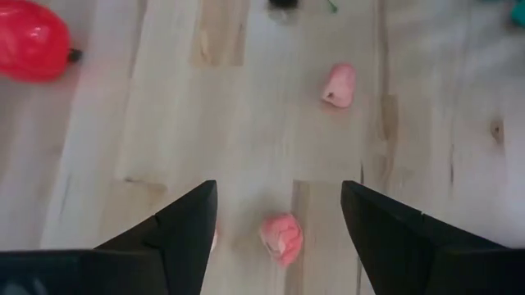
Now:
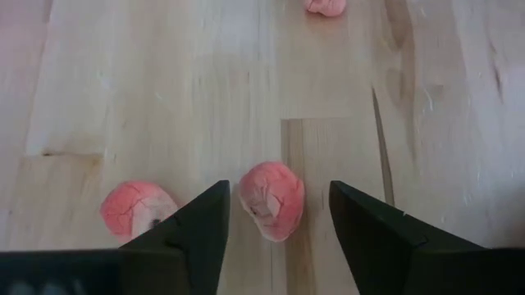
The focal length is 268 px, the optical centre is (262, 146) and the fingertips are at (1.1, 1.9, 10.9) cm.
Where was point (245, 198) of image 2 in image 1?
[265, 238]
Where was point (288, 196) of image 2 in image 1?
[292, 242]
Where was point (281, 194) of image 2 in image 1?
[287, 240]
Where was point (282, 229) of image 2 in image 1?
[285, 262]
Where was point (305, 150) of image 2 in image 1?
[307, 206]
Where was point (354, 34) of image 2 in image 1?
[355, 123]
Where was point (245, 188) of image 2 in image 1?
[265, 231]
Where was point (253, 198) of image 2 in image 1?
[270, 239]
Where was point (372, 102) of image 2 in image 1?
[359, 175]
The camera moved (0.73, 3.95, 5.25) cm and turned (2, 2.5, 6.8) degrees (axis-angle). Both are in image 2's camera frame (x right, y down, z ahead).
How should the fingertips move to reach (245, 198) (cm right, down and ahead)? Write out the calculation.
Match in image 1: (265, 238)
Lens distortion: small
With the camera's turn undone = (265, 238) rotated by (-2, -2.5, -6.8) degrees = (265, 248)
Parallax in y = 248 - 198 = 50 px
Pixels from centre = 248 - 146 = 102 px
Depth = (focal length * move down - pixels from centre * move ahead) / parallax = (268 * 3.95 - 102 * 5.25) / 50 = (1058.6 - 535.5) / 50 = 523.1 / 50 = 10.5 cm
Right of the camera = (x - centre x) * depth / focal length = (245 - 262) * 10.5 / 268 = -0.7 cm
Down from the camera = (y - centre y) * depth / focal length = (198 - 146) * 10.5 / 268 = 2.0 cm
From the fingertips = (right, down, depth) - fingertips = (-0.7, 2.0, 10.5) - (1.1, 1.9, 10.9) = (-1.8, 0.1, -0.4) cm
Is that point where the fingertips would close? yes
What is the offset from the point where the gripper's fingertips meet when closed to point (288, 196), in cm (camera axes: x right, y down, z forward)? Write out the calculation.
Match in image 1: (292, 242)
Lens distortion: small
With the camera's turn undone = (292, 242) rotated by (-2, -2.5, -6.8) degrees = (292, 249)
Parallax in y = 249 - 196 = 53 px
Pixels from centre = 249 - 146 = 103 px
Depth = (focal length * move down - pixels from centre * move ahead) / parallax = (268 * 3.95 - 103 * 5.25) / 53 = (1058.6 - 540.75) / 53 = 517.85 / 53 = 9.8 cm
Right of the camera = (x - centre x) * depth / focal length = (288 - 262) * 9.8 / 268 = 1.0 cm
Down from the camera = (y - centre y) * depth / focal length = (196 - 146) * 9.8 / 268 = 1.8 cm
From the fingertips = (right, down, depth) - fingertips = (1.0, 1.8, 9.8) - (1.1, 1.9, 10.9) = (-0.1, -0.1, -1.1) cm
Is that point where the fingertips would close? yes
